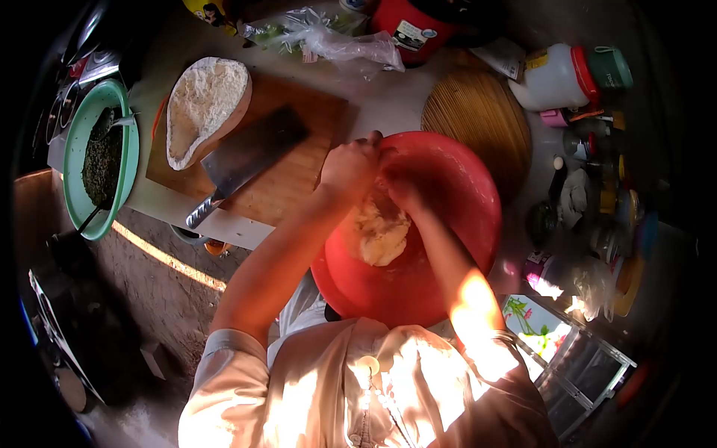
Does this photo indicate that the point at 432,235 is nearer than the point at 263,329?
No

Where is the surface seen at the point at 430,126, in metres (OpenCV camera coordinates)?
(0.144, -0.198, 0.451)

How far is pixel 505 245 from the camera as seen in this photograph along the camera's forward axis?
59.7 centimetres

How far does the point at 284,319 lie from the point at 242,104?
1.630ft

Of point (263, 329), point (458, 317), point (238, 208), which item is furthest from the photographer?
point (238, 208)

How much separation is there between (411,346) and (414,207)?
0.683 ft

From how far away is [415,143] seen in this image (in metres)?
0.352

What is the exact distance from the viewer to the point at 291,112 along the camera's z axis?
38.5 cm

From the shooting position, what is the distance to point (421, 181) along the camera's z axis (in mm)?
477

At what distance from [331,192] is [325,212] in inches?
1.04

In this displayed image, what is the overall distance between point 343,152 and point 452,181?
25.2cm

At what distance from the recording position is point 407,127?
0.467 m

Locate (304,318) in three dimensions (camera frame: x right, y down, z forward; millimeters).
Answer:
(-127, 217, 456)

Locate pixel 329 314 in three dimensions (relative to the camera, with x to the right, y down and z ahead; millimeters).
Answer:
(-63, 179, 400)

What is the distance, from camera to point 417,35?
289 mm

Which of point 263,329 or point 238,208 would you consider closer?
point 263,329

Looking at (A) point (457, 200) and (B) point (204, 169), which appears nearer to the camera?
(B) point (204, 169)

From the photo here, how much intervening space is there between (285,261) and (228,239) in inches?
9.90

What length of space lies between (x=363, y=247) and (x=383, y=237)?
1.44 inches

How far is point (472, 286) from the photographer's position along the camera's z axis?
28.6 cm

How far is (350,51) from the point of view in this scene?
29.0 cm

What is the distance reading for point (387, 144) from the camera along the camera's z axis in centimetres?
32.7

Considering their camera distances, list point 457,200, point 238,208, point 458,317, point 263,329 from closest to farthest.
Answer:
point 263,329 → point 458,317 → point 238,208 → point 457,200
